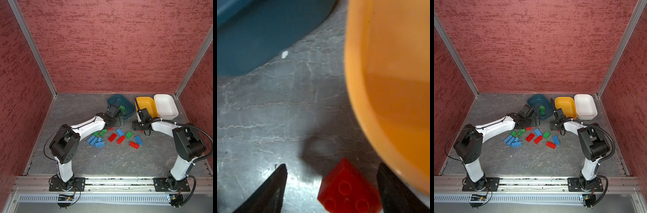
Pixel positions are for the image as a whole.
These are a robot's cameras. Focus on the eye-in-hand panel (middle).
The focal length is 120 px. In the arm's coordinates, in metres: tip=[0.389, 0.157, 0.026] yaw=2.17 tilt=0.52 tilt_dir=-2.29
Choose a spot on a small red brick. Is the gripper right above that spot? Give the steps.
Small red brick: at (346, 190)
Where the gripper would land: (330, 166)
Error right in the image ≈ 0.013 m
Error up in the image ≈ -0.005 m
Image right, in the arm's axes = (cos(yaw), sin(yaw)) = (cos(2.17), sin(2.17)) = (-0.564, 0.826)
Image up, in the arm's axes = (-sin(yaw), cos(yaw)) = (-0.826, -0.564)
Move = error right × image right + error up × image up = 0.013 × (-0.564, 0.826) + (-0.005) × (-0.826, -0.564) = (-0.003, 0.014) m
Target = tip + move = (0.389, 0.157) + (-0.003, 0.014) = (0.386, 0.171) m
Distance to move = √((-0.003)² + 0.014²) = 0.014 m
Lined up (within 0.02 m)? 0.014 < 0.02, so yes
